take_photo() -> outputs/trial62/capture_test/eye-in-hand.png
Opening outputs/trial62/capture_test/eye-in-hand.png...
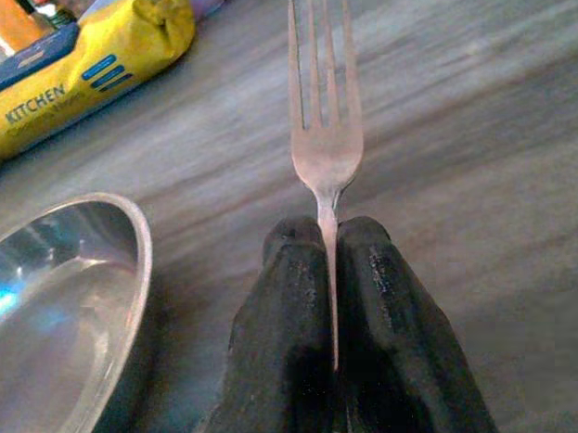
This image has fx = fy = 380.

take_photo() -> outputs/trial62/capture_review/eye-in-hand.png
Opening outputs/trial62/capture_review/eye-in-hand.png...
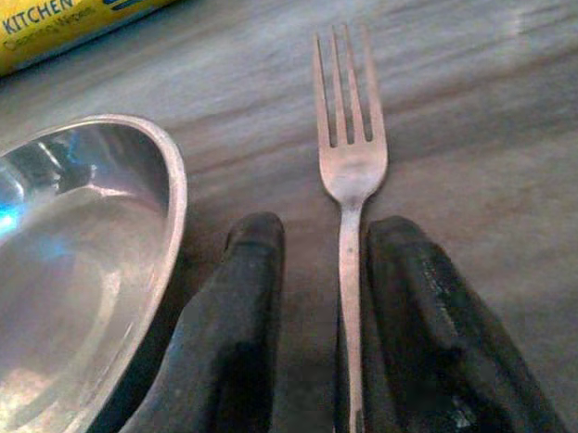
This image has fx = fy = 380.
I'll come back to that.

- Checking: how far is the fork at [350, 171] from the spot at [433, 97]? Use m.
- 0.042 m
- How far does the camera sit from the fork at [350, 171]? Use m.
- 0.118 m
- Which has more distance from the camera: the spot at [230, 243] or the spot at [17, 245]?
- the spot at [17, 245]
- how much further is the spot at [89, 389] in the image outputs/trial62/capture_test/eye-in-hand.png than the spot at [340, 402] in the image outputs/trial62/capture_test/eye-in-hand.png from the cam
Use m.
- 0.054 m
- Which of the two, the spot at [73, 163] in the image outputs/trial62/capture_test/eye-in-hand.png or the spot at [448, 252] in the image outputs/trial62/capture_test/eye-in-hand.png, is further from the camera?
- the spot at [73, 163] in the image outputs/trial62/capture_test/eye-in-hand.png
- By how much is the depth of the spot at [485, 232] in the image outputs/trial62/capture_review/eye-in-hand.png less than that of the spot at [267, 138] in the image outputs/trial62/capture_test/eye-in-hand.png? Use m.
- 0.098 m
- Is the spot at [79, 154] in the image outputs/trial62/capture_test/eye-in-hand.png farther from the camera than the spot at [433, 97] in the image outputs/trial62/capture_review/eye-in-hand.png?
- yes
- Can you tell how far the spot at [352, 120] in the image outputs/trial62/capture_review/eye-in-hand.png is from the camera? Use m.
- 0.135 m
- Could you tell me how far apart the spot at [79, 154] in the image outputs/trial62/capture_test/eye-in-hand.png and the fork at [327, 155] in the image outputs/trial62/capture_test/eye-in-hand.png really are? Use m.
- 0.254 m
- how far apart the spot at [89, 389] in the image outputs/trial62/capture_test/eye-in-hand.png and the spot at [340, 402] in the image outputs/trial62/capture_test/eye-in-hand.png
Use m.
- 0.097 m
